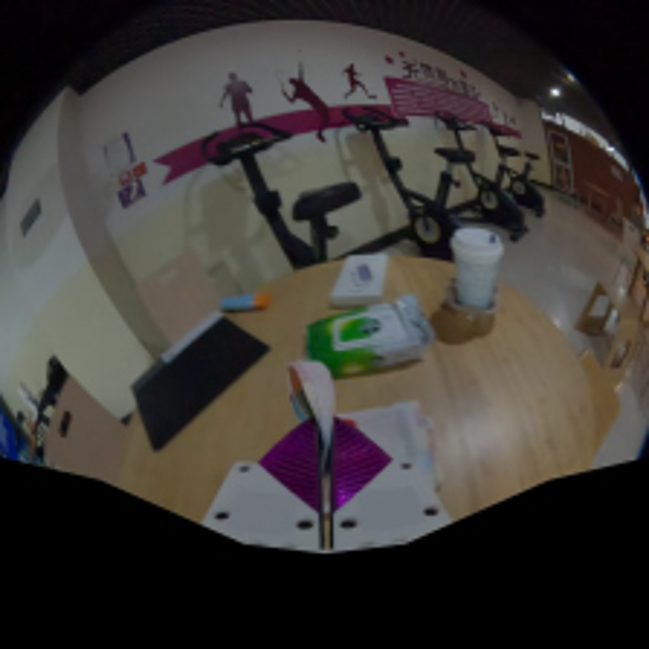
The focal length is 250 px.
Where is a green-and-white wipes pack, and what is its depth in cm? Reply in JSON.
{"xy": [354, 340], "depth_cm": 41.1}
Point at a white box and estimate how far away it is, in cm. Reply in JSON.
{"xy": [363, 279], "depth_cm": 57.0}
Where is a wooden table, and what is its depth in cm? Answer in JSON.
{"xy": [493, 407], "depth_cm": 28.7}
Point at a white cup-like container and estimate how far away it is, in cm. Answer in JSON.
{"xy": [476, 268], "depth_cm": 34.6}
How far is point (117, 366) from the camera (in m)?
1.184
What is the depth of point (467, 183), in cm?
274.6
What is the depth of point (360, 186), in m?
2.117
